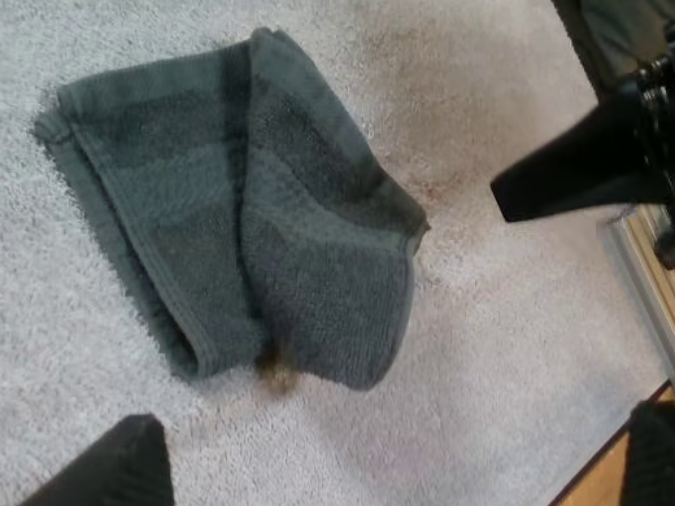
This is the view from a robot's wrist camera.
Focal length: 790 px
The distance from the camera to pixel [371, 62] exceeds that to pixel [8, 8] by 138 mm.
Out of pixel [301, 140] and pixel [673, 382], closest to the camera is pixel [301, 140].
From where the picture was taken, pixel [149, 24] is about 372 mm away.
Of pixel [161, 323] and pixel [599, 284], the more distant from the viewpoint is pixel [599, 284].
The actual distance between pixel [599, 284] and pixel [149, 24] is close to 347 mm.
